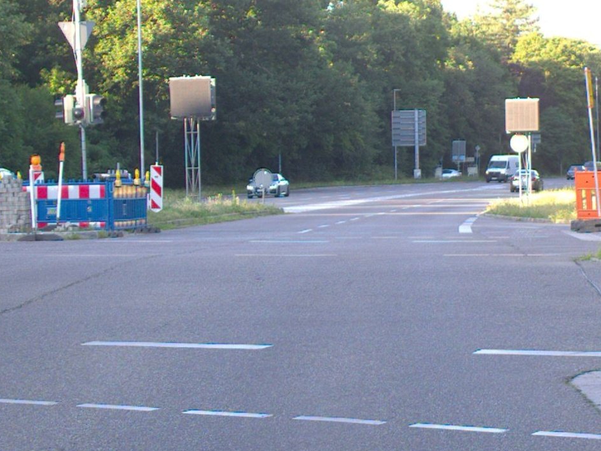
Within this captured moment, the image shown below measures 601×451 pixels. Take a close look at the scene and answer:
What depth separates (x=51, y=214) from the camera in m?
39.4

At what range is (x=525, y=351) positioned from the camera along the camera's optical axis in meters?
15.4

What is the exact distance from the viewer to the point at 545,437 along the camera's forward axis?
11012 millimetres

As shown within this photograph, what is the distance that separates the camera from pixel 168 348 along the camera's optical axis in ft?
52.8

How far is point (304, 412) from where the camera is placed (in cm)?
1223

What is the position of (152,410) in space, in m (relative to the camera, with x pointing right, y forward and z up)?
(-0.83, 12.29, -1.03)

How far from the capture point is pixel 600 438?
10971 millimetres

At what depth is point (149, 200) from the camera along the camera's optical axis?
43313 mm

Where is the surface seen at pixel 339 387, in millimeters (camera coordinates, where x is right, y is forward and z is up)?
(242, 13341, -979)

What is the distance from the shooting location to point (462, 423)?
11.7 meters

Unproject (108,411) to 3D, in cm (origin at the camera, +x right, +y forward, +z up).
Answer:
(-108, 1230, -104)

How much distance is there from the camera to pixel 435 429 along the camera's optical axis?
11.3m
